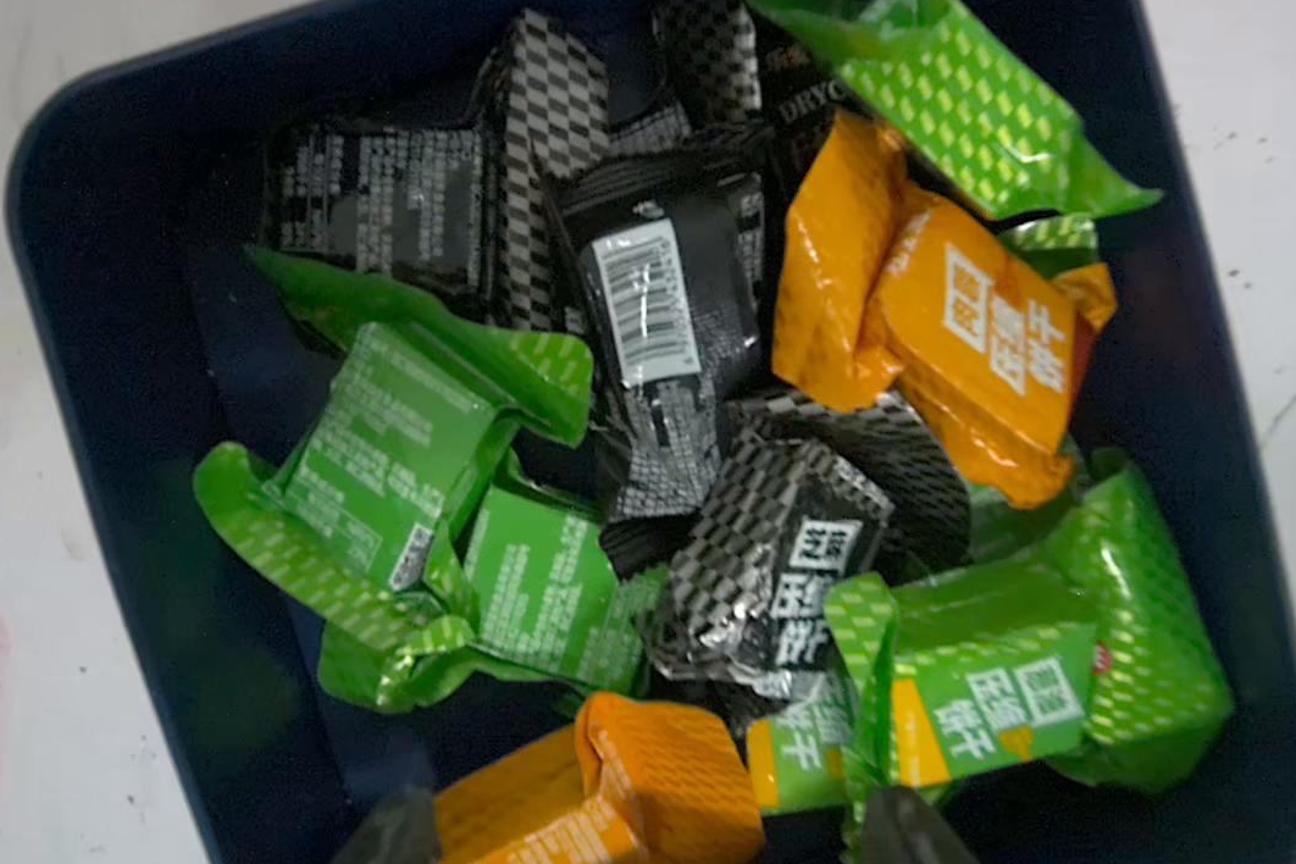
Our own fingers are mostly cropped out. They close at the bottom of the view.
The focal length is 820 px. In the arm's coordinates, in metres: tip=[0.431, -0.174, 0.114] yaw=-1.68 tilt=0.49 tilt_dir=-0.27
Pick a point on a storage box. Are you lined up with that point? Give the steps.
Storage box: at (104, 322)
Spot straight below the gripper: (621, 640)
Error right in the image ≈ -0.089 m
Error up in the image ≈ 0.061 m
Image right, in the arm's axes = (cos(yaw), sin(yaw)) = (cos(-1.68), sin(-1.68)) = (-0.109, -0.994)
Image up, in the arm's axes = (-sin(yaw), cos(yaw)) = (0.994, -0.109)
Move = error right × image right + error up × image up = -0.089 × (-0.109, -0.994) + 0.061 × (0.994, -0.109) = (0.070, 0.082) m
New position = tip + move = (0.431, -0.174) + (0.070, 0.082) = (0.501, -0.092) m
Distance to move = √(0.070² + 0.082²) = 0.108 m
Lined up (within 0.02 m)? 0.108 ≥ 0.02, so no
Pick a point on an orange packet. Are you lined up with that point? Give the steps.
Orange packet: at (599, 829)
Spot straight below the gripper: (621, 640)
Error right in the image ≈ -0.005 m
Error up in the image ≈ -0.032 m
Image right, in the arm's axes = (cos(yaw), sin(yaw)) = (cos(-1.68), sin(-1.68)) = (-0.109, -0.994)
Image up, in the arm's axes = (-sin(yaw), cos(yaw)) = (0.994, -0.109)
Move = error right × image right + error up × image up = -0.005 × (-0.109, -0.994) + (-0.032) × (0.994, -0.109) = (-0.031, 0.008) m
New position = tip + move = (0.431, -0.174) + (-0.031, 0.008) = (0.400, -0.166) m
Distance to move = √((-0.031)² + 0.008²) = 0.032 m
Lined up (within 0.02 m)? 0.032 ≥ 0.02, so no
